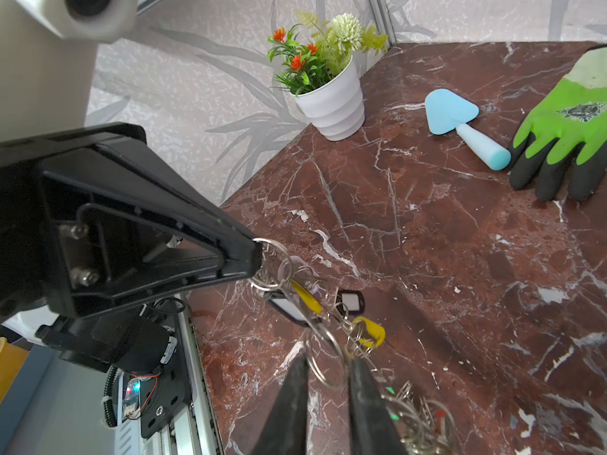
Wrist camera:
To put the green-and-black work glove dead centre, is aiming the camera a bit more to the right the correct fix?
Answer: Yes.
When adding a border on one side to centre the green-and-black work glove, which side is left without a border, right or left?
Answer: Left.
